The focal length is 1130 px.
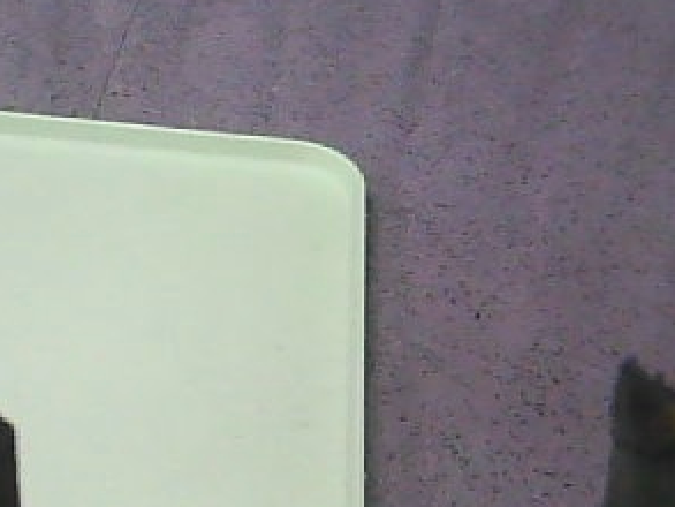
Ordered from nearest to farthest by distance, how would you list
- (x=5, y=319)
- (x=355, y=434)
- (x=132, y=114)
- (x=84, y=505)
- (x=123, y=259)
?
(x=84, y=505) → (x=355, y=434) → (x=5, y=319) → (x=123, y=259) → (x=132, y=114)

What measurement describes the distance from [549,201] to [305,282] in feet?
0.45

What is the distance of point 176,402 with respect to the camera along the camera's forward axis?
0.42 meters

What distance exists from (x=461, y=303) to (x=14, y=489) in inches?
14.68

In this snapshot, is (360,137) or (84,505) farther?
(360,137)

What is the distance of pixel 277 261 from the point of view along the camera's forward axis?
1.589ft

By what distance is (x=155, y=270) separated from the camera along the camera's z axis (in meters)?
0.47

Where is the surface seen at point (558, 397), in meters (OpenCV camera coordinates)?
(0.084, 0.054, 0.441)

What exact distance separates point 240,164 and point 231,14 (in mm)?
166

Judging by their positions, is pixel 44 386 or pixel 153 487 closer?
pixel 153 487

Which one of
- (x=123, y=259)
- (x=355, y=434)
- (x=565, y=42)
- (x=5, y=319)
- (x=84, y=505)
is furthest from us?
(x=565, y=42)

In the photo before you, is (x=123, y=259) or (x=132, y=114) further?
(x=132, y=114)

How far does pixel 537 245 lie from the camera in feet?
1.70

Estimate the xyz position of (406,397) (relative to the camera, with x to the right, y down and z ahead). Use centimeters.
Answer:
(2.6, 5.4, 43.3)

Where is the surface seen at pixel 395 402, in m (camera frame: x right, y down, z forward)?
(0.021, 0.055, 0.431)

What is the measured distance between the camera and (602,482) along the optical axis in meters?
0.41

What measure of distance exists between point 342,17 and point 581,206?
21.4 cm

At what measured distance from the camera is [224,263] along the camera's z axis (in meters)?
0.48

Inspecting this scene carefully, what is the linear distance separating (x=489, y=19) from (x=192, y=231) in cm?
28.7

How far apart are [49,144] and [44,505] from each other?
0.699 ft

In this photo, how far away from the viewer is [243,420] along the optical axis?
0.41 meters

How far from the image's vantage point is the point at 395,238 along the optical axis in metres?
0.51

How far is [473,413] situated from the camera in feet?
1.41
